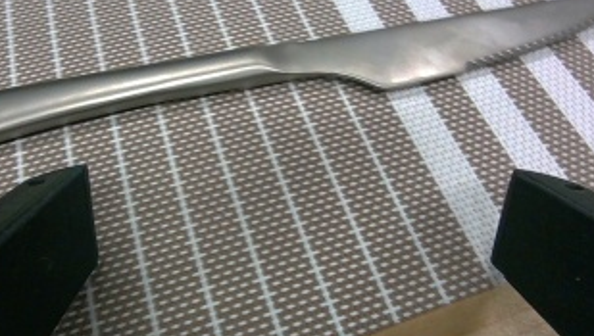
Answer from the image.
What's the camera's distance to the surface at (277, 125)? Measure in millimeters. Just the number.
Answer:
114
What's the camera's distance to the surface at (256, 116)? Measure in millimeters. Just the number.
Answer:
115
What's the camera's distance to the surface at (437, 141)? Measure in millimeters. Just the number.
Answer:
117
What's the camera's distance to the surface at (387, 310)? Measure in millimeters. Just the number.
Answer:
95
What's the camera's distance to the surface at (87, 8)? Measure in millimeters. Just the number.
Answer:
127
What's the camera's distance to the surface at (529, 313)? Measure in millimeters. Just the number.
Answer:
98
